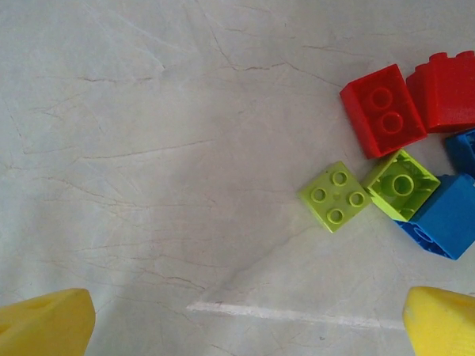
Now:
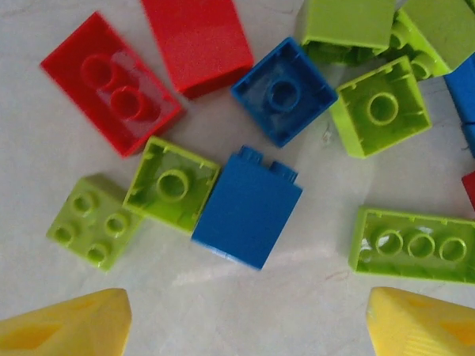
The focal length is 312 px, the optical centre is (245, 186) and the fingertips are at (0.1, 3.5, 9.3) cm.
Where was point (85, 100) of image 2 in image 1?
[367, 112]
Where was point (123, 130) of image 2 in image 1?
[383, 138]
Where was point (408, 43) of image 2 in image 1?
out of view
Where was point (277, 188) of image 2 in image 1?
out of view
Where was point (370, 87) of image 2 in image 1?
out of view
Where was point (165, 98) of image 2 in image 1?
[420, 127]
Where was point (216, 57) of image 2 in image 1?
[467, 113]
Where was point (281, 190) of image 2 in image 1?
out of view
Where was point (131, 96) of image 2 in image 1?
[396, 120]
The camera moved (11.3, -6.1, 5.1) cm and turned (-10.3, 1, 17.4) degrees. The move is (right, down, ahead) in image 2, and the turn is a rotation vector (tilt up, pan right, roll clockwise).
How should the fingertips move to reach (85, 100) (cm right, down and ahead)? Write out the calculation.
In image 1: (367, 112)
Lens distortion: small
Corrected for the turn = (367, 112) rotated by (10.3, -1, -17.4) degrees = (331, 15)
Parallax in x = 331 - 85 = 246 px
Pixels from centre = 331 - 245 = 86 px
Depth = (focal length × move right - pixels from centre × move ahead) / parallax = (312 × 11.3 - 86 × 5.1) / 246 = (3525.6 - 438.6) / 246 = 3087 / 246 = 12.5 cm
Right of the camera = (x - centre x) × depth / focal length = (85 - 245) × 12.5 / 312 = -6.4 cm
Down from the camera = (y - centre y) × depth / focal length = (100 - 186) × 12.5 / 312 = -3.4 cm
Offset = (right, down, depth) - fingertips = (-6.4, -3.4, 12.5) - (0.1, 3.5, 9.3) = (-6.5, -6.9, 3.2) cm
Is that point where the fingertips would close? no
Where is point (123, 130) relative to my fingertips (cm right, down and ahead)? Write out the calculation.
In image 1: (383, 138)
Lens distortion: small
Corrected for the turn = (383, 138) rotated by (10.3, -1, -17.4) degrees = (354, 39)
Parallax in x = 354 - 123 = 231 px
Pixels from centre = 354 - 245 = 109 px
Depth = (focal length × move right - pixels from centre × move ahead) / parallax = (312 × 11.3 - 109 × 5.1) / 231 = (3525.6 - 555.9) / 231 = 2969.7 / 231 = 12.9 cm
Right of the camera = (x - centre x) × depth / focal length = (123 - 245) × 12.9 / 312 = -5.0 cm
Down from the camera = (y - centre y) × depth / focal length = (130 - 186) × 12.9 / 312 = -2.3 cm
Offset = (right, down, depth) - fingertips = (-5.0, -2.3, 12.9) - (0.1, 3.5, 9.3) = (-5.1, -5.8, 3.6) cm
Is that point where the fingertips would close? no
